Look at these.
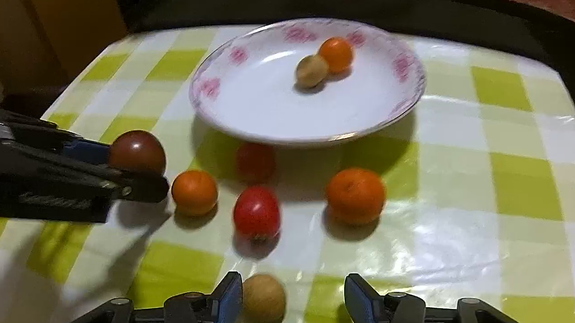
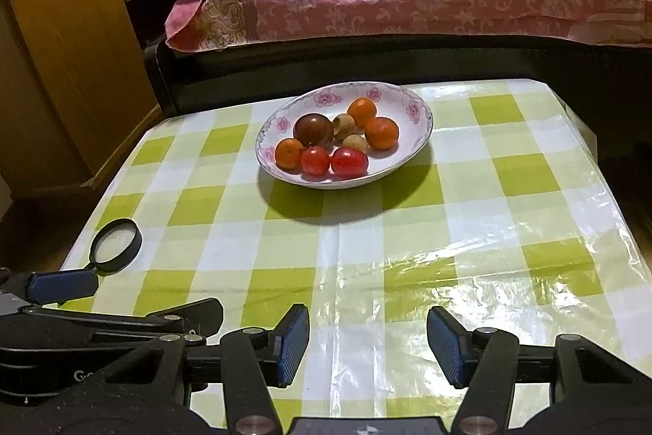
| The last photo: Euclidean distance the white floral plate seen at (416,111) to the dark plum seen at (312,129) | 11.3 cm. |
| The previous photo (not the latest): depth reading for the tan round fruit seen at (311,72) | 25.8 cm. |
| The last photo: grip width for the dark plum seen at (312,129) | 4.0 cm. |
